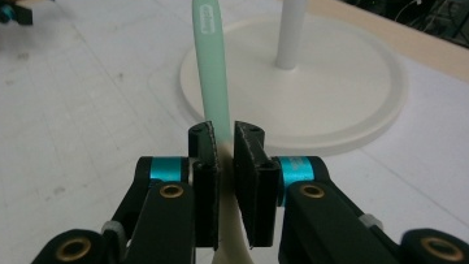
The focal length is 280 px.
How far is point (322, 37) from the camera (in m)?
0.30
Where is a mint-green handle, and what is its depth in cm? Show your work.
Pixel: (211, 59)
Edge pixels: (197, 66), (225, 64)
Span in the image = √((225 - 197)² + (66 - 64)²) = 28 px
Real span ≈ 1.2 cm
Distance = focal length · real span / span in the image = 280 · 1.2 / 28 = 12.0 cm
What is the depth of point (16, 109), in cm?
29.4
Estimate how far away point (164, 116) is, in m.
0.26
